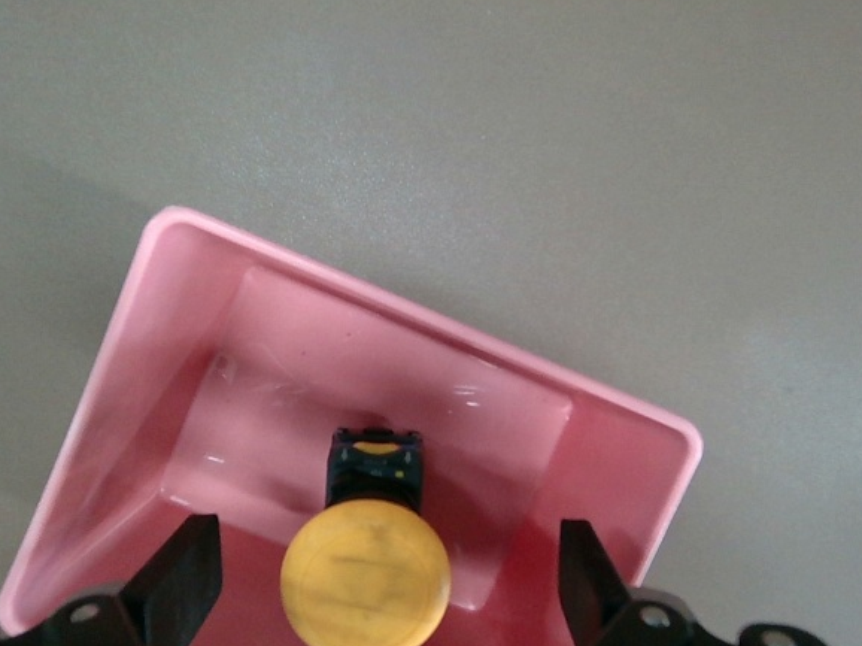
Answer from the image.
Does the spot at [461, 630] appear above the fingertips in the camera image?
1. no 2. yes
1
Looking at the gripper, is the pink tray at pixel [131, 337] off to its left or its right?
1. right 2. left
2
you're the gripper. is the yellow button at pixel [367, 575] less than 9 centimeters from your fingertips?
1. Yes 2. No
1
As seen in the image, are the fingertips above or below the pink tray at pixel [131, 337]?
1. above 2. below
2
